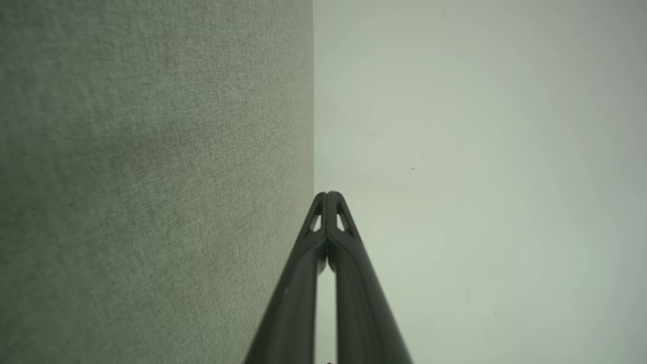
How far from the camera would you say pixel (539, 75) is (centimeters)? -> 37.2
